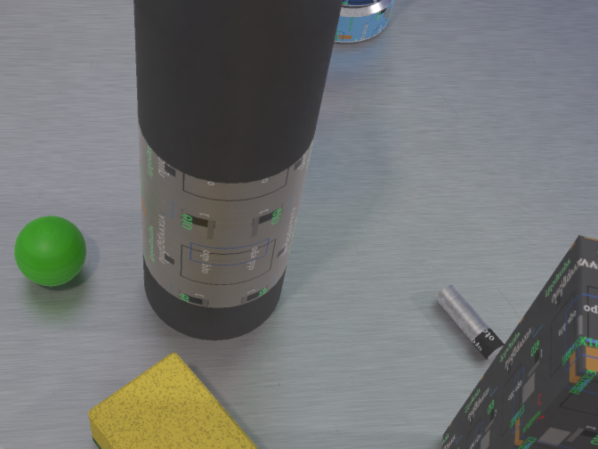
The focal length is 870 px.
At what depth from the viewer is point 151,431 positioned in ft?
1.474

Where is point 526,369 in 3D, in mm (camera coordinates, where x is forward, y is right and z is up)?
(374, 96, -61)

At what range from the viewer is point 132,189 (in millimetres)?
585

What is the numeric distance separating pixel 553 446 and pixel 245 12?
8.42 inches

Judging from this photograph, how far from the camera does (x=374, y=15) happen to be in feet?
2.213

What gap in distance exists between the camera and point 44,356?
1.662 ft

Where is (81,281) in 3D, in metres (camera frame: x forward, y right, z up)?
(0.539, -0.136, -0.035)

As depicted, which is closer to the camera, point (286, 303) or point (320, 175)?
point (286, 303)

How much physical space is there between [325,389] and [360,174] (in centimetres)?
16.9

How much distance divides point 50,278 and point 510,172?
1.092 feet

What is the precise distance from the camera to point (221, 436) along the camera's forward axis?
45.3 centimetres

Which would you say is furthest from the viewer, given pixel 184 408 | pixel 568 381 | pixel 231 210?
pixel 184 408

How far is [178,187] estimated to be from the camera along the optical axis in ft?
1.354

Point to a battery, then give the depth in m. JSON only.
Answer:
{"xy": [470, 322], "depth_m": 0.542}

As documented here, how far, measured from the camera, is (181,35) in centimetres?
33.8

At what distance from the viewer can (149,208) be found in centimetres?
45.0

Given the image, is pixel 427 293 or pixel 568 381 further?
pixel 427 293

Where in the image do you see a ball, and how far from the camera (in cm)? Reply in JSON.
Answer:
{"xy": [50, 250], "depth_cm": 50.3}

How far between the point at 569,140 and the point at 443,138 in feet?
0.318
